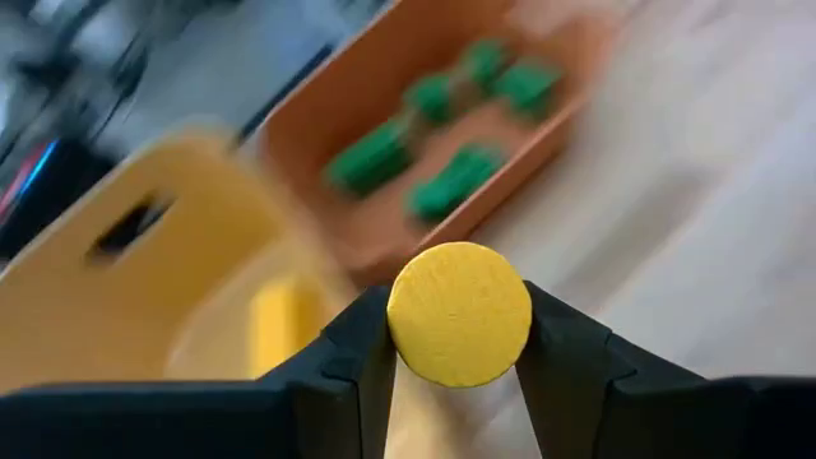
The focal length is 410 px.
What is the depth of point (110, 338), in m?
0.29
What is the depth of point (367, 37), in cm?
30.4
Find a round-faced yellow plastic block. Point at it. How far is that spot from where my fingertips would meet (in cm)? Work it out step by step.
Where the fingertips would meet: pixel (449, 305), depth ≈ 11.0 cm
Round-faced yellow plastic block: pixel (459, 314), depth ≈ 8.3 cm
Ahead = object depth − fingertip depth = 8.3 − 11.0 = -2.7 cm
Right of the fingertips ≈ 0.0 cm
Down from the fingertips ≈ -0.3 cm
Straight-line distance = √(ahead² + right² + down²) = √((-2.7)² + 0.0² + (-0.3)²) = 2.7 cm
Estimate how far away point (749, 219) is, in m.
0.24
